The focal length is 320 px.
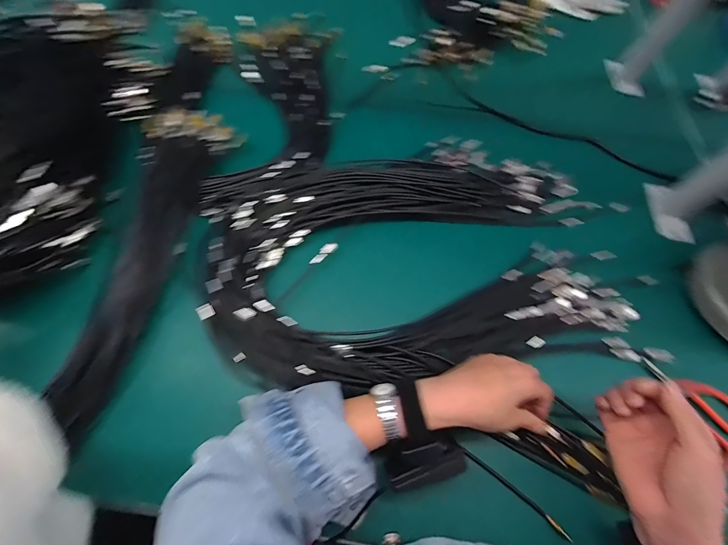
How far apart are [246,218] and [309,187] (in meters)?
0.10

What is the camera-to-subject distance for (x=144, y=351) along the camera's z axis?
15.08 inches

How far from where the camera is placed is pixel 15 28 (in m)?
0.44

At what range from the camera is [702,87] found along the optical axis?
624 mm

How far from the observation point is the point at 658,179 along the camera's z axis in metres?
0.51

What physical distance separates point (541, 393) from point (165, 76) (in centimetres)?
77.9

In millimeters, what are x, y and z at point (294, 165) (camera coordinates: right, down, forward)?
(-106, -164, 484)

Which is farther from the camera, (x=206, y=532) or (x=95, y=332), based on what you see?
(x=95, y=332)

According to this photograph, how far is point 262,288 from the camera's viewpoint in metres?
0.40

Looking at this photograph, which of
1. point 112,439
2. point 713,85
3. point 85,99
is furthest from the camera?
point 713,85

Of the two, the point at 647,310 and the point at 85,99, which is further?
the point at 85,99

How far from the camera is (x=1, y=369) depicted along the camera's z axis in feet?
1.16

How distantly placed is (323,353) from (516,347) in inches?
9.27

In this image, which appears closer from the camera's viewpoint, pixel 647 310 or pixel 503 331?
pixel 503 331

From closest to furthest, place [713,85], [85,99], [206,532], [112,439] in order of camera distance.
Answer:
[206,532]
[112,439]
[85,99]
[713,85]

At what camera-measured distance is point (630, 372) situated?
377 millimetres

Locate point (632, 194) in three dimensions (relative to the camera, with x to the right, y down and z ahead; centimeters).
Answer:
(42.5, -12.3, 50.2)

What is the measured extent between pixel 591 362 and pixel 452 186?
292 mm

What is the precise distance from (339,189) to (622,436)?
0.42 metres

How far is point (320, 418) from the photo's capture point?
0.909 feet

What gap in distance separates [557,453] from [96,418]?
0.48 m

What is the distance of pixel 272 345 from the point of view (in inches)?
13.27

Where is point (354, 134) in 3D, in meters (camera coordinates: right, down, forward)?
(-0.019, -0.274, 0.631)
